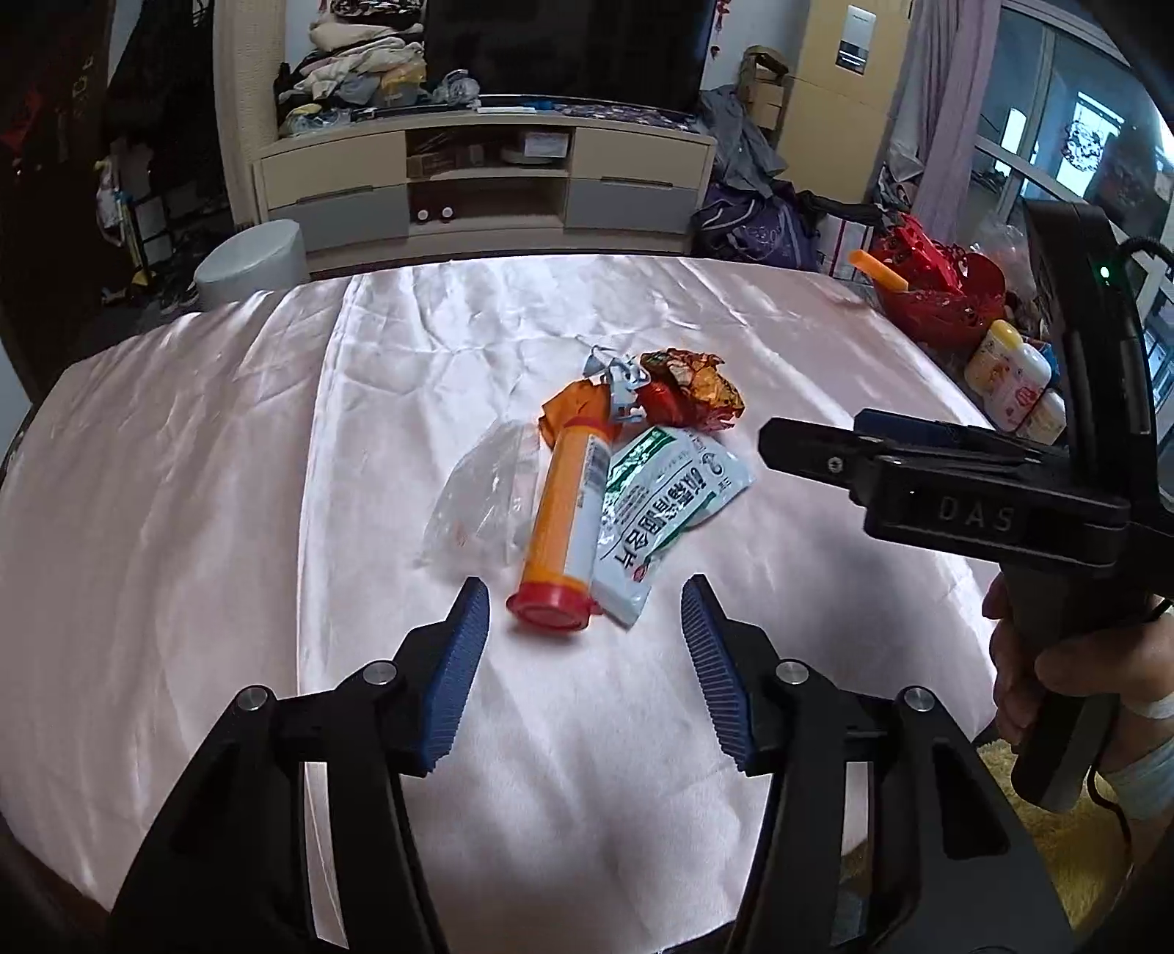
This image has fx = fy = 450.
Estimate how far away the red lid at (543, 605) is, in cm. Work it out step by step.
Physical size ≈ 3.2 cm
Edge pixels: (507, 599), (590, 613)
Size in the image = √((590 − 507)² + (613 − 599)²) = 84 px
Depth = focal length × physical size ÷ size in the image = 450 × 3.2 ÷ 84 = 17.1 cm
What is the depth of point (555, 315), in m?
0.349
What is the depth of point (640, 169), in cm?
121.0
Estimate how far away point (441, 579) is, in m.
0.194
